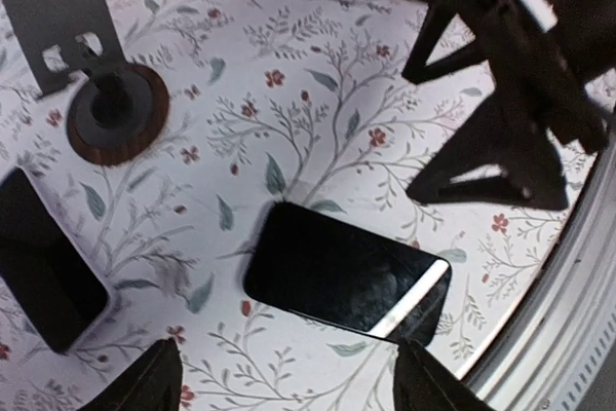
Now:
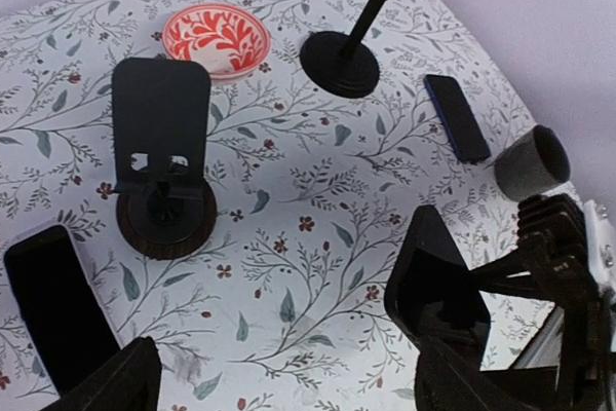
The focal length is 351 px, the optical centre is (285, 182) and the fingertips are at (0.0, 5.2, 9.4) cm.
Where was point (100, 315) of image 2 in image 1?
[70, 248]
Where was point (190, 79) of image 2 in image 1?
out of view
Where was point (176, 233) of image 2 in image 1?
[127, 130]
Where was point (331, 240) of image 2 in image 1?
[309, 89]
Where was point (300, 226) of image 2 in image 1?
[268, 82]
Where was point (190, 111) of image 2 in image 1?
out of view
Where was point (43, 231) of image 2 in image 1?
[4, 181]
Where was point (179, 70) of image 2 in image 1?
out of view
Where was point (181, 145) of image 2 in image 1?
[82, 20]
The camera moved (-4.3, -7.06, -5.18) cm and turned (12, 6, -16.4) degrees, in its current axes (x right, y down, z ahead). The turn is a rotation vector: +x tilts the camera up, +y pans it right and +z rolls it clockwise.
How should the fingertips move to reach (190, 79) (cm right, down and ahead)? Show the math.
Same point in image 1: out of view, so can't triangulate
Depth ≈ 21.3 cm
Right of the camera ≈ -6.1 cm
Down from the camera ≈ -6.6 cm
From the fingertips = (right, down, depth) − fingertips = (-6.1, -6.6, 21.3) − (0.0, 5.2, 9.4) = (-6.1, -11.8, 11.9) cm
Would the fingertips close on that exact spot? no
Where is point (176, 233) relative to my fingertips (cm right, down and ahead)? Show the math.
Same point in image 1: (127, 130)
Lens distortion: too large to triangulate
Depth ≈ 29.5 cm
Right of the camera ≈ -9.6 cm
Down from the camera ≈ 4.5 cm
From the fingertips = (right, down, depth) − fingertips = (-9.6, 4.5, 29.5) − (0.0, 5.2, 9.4) = (-9.6, -0.7, 20.1) cm
Would the fingertips close on that exact spot? no
